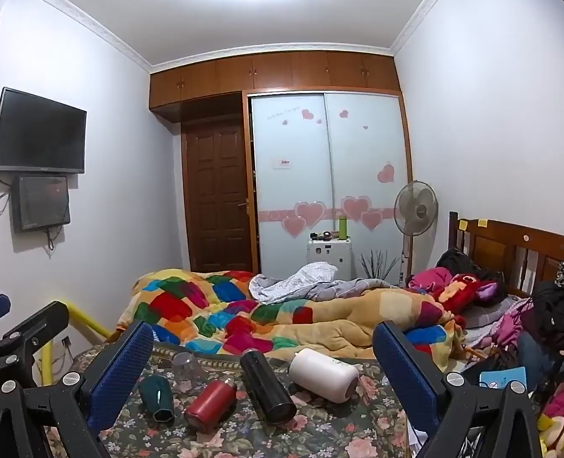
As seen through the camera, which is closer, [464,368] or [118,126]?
[464,368]

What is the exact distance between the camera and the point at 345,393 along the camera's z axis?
40.5 centimetres

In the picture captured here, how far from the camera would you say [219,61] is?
218.1cm

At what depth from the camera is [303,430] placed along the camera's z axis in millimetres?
365

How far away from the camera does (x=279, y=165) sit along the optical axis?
2321 millimetres

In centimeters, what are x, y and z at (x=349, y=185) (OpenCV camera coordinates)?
(61.0, -39.6, 230.4)

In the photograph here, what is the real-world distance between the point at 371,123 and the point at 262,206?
130.4 cm

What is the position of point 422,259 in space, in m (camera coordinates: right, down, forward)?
(1.253, 0.243, 2.079)

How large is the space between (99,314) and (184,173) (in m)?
1.97

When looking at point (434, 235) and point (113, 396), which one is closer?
point (113, 396)

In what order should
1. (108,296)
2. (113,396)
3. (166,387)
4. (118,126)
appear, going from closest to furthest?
(113,396) → (166,387) → (108,296) → (118,126)

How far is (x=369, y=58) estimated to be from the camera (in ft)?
7.00

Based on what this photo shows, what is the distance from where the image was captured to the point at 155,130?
2417 millimetres

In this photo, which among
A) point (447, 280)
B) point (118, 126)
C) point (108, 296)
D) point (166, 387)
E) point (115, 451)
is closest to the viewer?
point (115, 451)

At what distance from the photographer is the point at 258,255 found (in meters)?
2.40

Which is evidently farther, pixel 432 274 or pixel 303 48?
pixel 303 48

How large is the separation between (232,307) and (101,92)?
1.85 metres

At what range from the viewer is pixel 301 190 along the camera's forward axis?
7.669 feet

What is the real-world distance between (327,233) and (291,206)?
42.0cm

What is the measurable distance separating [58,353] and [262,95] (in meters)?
2.58

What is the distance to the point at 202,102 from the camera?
2.35m

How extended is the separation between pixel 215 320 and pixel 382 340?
3.285 ft

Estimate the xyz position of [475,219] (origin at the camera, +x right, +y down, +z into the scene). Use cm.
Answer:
(120.7, -8.7, 129.9)
